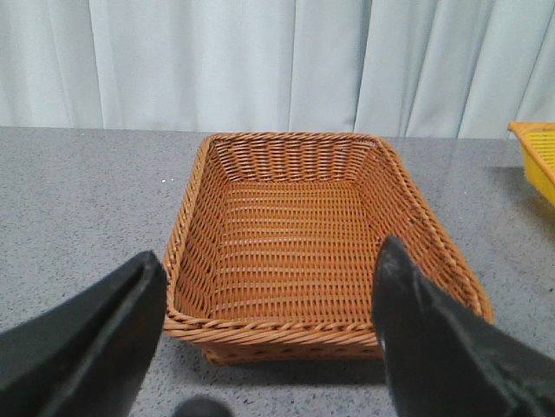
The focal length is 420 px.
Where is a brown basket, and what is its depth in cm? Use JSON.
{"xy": [303, 235], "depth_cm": 46.7}
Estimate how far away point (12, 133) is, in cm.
70.1
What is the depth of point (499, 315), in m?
0.390
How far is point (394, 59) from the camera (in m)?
0.679
